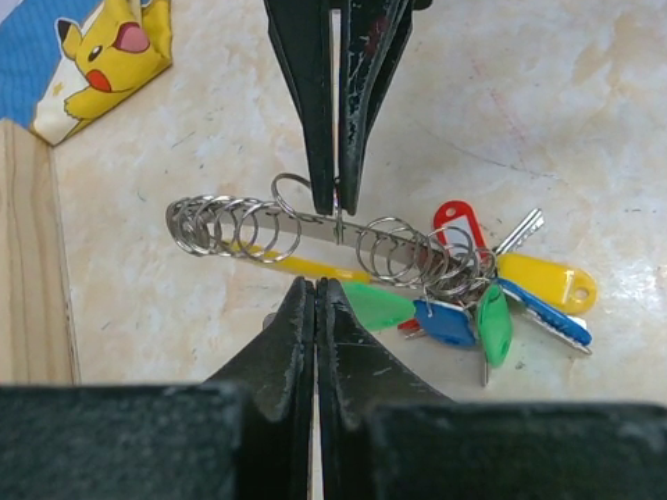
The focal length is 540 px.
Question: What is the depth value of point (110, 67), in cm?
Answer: 46.2 cm

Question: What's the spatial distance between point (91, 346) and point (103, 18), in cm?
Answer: 31.2 cm

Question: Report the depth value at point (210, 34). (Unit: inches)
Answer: 18.2 in

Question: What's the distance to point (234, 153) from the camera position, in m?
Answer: 0.389 m

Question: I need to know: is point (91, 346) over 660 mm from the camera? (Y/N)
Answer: N

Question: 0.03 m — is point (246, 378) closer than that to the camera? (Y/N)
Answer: N

